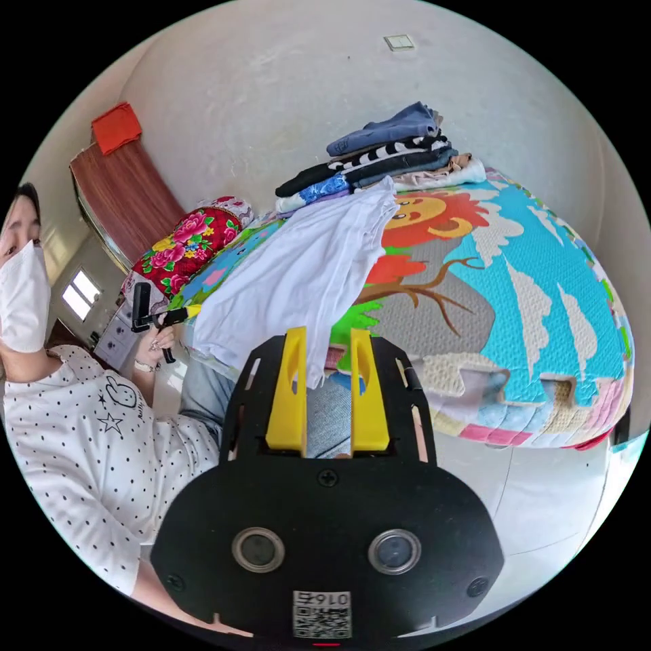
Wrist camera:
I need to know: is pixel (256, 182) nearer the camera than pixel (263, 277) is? no
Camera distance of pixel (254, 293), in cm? I'd estimate 52.4cm.
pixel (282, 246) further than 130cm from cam no
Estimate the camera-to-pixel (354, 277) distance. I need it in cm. The depth is 38.4cm.
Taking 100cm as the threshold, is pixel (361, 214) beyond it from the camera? no
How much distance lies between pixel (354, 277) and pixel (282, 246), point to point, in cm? That's roughly 39.2cm.
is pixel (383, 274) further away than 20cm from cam yes
